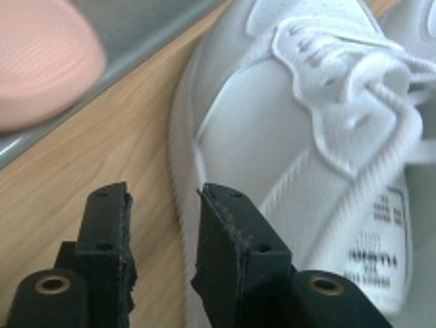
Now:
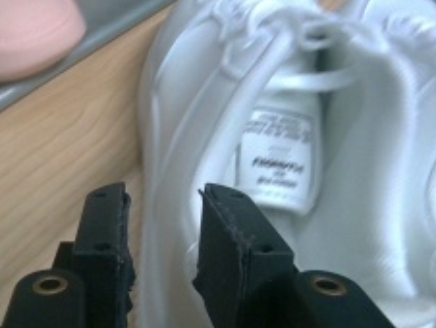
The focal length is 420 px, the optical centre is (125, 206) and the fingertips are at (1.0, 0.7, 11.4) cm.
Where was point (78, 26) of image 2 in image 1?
[97, 61]
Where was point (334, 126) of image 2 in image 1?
[426, 200]
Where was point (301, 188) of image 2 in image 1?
[396, 286]
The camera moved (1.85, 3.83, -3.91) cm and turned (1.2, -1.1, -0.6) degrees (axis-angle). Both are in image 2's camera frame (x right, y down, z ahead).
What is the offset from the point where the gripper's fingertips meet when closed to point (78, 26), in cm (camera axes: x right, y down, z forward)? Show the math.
In image 1: (97, 61)
Lens distortion: small
Without the rotation = (97, 61) rotated by (-1.2, 1.1, 0.6) degrees = (107, 71)
Parallax in y = 71 − 26 = 45 px
Pixels from centre = 71 − 206 = -135 px
Depth = (focal length × move down − pixels from centre × move ahead) ÷ parallax = (420 × 3.83 − (-135) × (-3.91)) ÷ 45 = (1608.6 − 527.85) ÷ 45 = 1080.75 ÷ 45 = 24.0 cm
Right of the camera = (x − centre x) × depth ÷ focal length = (78 − 125) × 24.0 ÷ 420 = -2.7 cm
Down from the camera = (y − centre y) × depth ÷ focal length = (26 − 206) × 24.0 ÷ 420 = -10.3 cm
From the fingertips = (right, down, depth) − fingertips = (-2.7, -10.3, 24.0) − (1.0, 0.7, 11.4) = (-3.7, -11.0, 12.6) cm
Would the fingertips close on that exact spot? no
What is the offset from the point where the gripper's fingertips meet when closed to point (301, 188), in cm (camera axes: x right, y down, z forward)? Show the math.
In image 1: (396, 286)
Lens distortion: small
Without the rotation = (396, 286) rotated by (-1.2, 1.1, 0.6) degrees = (408, 299)
Parallax in y = 299 − 188 = 111 px
Pixels from centre = 299 − 206 = 93 px
Depth = (focal length × move down − pixels from centre × move ahead) ÷ parallax = (420 × 3.83 − 93 × (-3.91)) ÷ 111 = (1608.6 − (-363.63)) ÷ 111 = 1972.23 ÷ 111 = 17.8 cm
Right of the camera = (x − centre x) × depth ÷ focal length = (301 − 125) × 17.8 ÷ 420 = 7.5 cm
Down from the camera = (y − centre y) × depth ÷ focal length = (188 − 206) × 17.8 ÷ 420 = -0.8 cm
From the fingertips = (right, down, depth) − fingertips = (7.5, -0.8, 17.8) − (1.0, 0.7, 11.4) = (6.5, -1.5, 6.4) cm
Would the fingertips close on that exact spot? no
